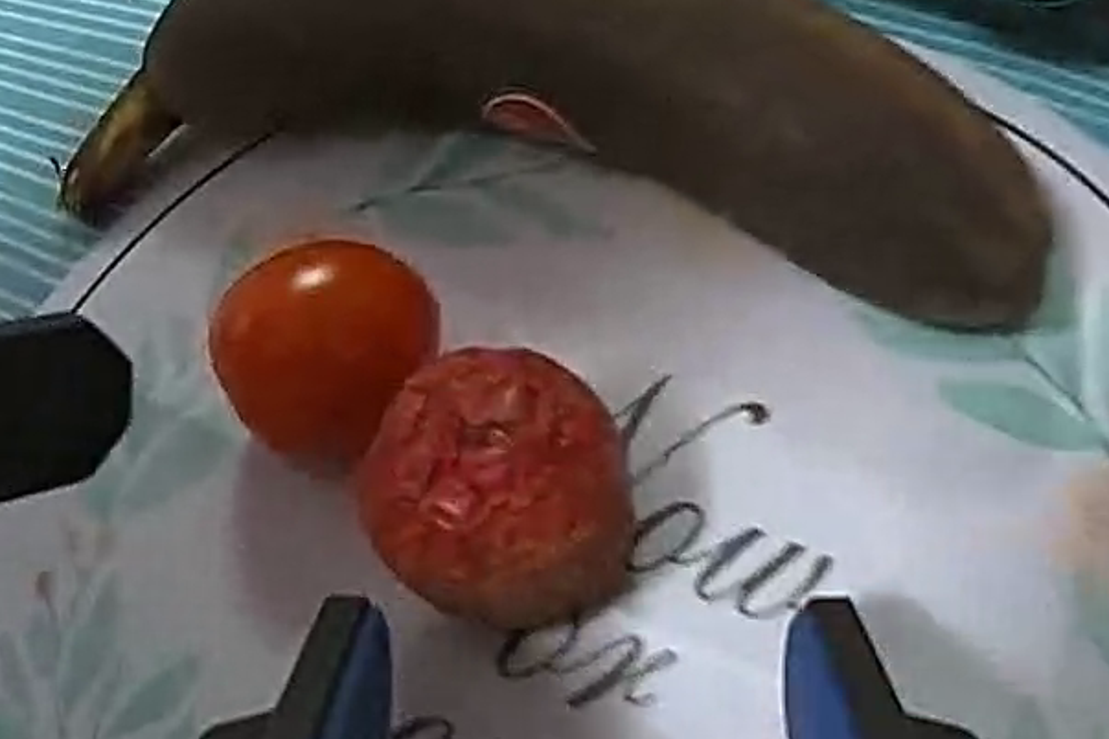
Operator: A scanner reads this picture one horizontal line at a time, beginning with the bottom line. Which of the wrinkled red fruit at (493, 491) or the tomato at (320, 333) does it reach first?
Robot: the wrinkled red fruit
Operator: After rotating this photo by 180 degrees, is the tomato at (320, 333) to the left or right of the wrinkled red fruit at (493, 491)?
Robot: right
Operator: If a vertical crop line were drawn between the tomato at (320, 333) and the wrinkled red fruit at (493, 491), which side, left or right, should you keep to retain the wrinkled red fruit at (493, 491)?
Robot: right
